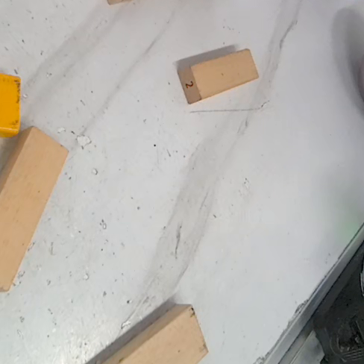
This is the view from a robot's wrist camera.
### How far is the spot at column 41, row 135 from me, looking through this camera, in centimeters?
26.3

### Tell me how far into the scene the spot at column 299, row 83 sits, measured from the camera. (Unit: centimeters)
47.5

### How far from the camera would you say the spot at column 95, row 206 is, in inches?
11.8

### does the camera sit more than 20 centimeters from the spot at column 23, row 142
Yes.

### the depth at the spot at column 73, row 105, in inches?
11.7

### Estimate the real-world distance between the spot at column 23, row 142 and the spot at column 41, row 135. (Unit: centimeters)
1.1

